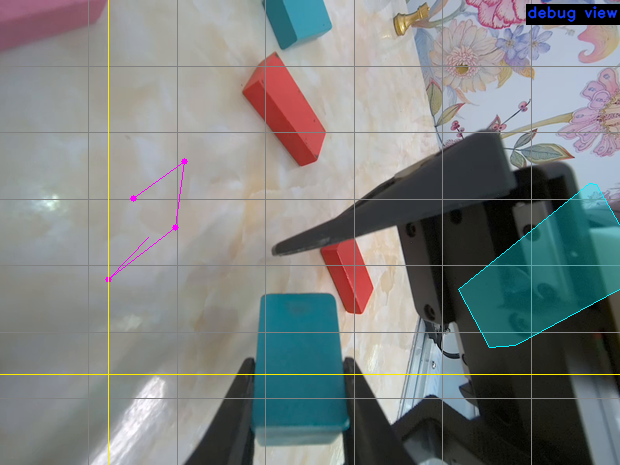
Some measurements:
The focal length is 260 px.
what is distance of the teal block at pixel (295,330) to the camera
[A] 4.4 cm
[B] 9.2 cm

[B] 9.2 cm

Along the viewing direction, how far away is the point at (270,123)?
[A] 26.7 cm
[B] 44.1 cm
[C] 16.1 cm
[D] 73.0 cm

[C] 16.1 cm

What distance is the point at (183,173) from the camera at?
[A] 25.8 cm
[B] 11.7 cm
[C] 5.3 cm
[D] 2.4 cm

[B] 11.7 cm

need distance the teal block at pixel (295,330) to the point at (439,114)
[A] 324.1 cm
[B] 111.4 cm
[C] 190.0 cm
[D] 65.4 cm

[D] 65.4 cm

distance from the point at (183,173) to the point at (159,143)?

1.5 cm.

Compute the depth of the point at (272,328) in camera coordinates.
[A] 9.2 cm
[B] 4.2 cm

[A] 9.2 cm

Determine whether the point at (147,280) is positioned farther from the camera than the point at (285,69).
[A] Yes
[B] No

[B] No

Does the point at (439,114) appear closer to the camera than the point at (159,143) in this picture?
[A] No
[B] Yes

[A] No

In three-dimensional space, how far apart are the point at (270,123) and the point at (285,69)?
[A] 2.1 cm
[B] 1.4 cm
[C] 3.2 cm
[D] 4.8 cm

[C] 3.2 cm

